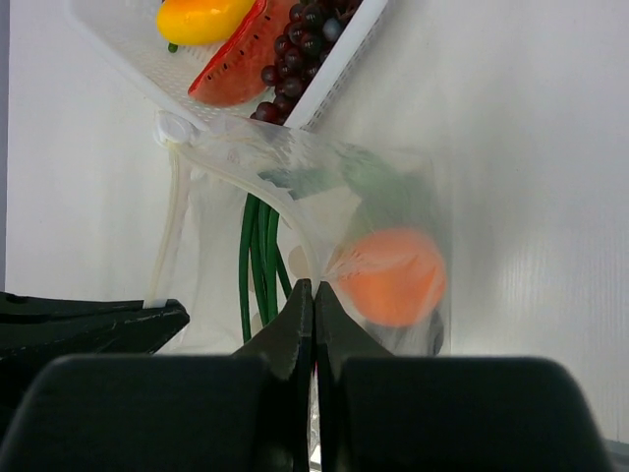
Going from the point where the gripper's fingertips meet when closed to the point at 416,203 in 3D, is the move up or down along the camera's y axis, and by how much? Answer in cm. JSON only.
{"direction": "up", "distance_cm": 5.4}

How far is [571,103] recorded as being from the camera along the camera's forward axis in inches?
12.50

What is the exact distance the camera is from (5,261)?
0.644 m

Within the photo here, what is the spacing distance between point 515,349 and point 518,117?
202 mm

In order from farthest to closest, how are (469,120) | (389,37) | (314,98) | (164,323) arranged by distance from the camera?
(389,37)
(469,120)
(314,98)
(164,323)

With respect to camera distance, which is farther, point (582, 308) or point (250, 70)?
point (250, 70)

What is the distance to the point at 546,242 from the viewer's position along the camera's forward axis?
0.324 meters

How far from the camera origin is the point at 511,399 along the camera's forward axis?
0.032m

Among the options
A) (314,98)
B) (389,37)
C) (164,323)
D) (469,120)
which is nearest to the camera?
(164,323)

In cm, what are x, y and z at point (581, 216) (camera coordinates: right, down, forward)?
(21.6, -1.9, 31.4)

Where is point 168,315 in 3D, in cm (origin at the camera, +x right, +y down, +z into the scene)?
(-8.4, 4.2, 21.5)

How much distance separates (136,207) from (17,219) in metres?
0.277

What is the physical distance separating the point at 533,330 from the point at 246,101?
0.356 meters

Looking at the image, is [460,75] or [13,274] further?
[13,274]

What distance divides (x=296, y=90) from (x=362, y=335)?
1.047ft

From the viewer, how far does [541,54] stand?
0.327 m

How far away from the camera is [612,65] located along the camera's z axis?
0.306 m

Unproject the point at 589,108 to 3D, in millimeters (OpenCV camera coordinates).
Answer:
(222, -108, 312)

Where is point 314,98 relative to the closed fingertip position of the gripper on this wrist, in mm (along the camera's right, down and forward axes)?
(-1, -130, 152)

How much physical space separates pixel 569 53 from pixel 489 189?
0.127m

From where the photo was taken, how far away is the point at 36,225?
608mm

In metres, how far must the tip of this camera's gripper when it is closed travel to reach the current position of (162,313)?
0.108

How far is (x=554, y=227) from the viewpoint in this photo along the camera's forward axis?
1.054 ft

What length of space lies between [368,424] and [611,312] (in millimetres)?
360

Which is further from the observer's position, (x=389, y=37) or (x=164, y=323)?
(x=389, y=37)

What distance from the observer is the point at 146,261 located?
50.9cm

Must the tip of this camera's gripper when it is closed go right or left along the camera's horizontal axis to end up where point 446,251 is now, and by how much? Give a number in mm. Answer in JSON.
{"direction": "right", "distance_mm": 119}
